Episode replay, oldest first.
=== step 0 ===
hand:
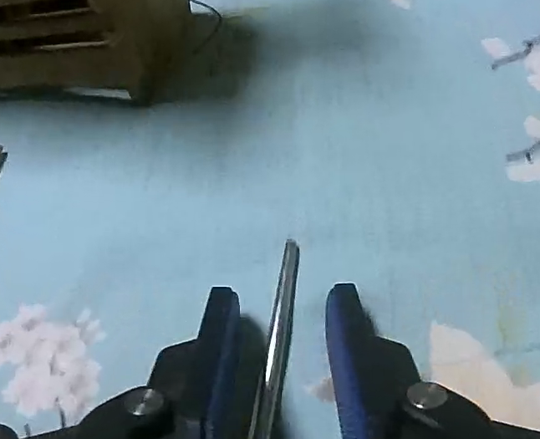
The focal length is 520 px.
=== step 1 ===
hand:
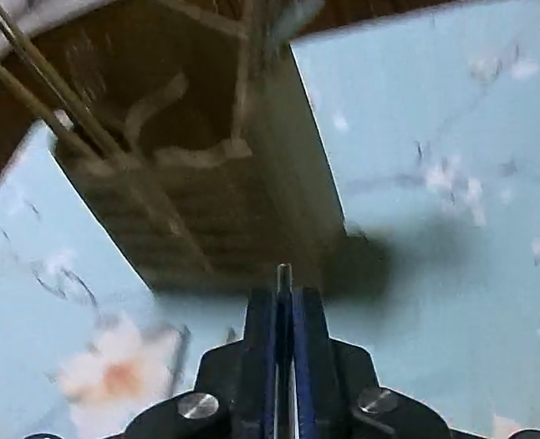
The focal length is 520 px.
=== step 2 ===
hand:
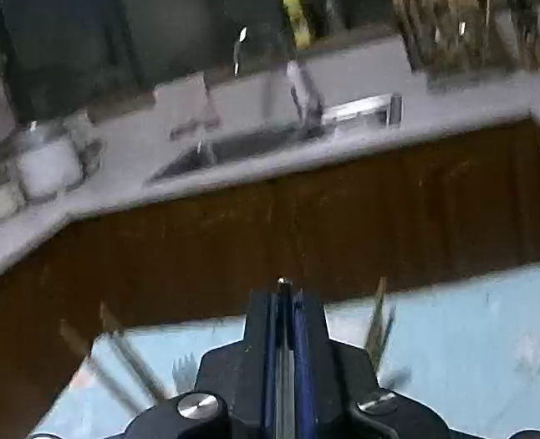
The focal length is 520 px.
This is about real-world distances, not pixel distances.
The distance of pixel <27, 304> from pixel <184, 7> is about 1329mm.
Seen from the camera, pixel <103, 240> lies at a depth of 1624mm.
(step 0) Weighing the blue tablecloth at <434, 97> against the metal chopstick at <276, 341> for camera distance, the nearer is the metal chopstick.
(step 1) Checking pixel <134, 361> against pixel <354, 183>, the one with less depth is pixel <134, 361>.
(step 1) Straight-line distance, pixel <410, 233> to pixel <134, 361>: 201mm.
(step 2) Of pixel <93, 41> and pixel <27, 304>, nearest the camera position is pixel <27, 304>.
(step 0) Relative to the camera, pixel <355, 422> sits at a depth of 77mm.
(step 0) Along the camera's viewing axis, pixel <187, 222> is 151mm out.
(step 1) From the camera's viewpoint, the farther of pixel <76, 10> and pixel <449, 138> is pixel <76, 10>.
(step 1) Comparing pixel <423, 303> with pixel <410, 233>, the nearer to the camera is pixel <423, 303>.
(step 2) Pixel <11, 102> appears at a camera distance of 2288mm.
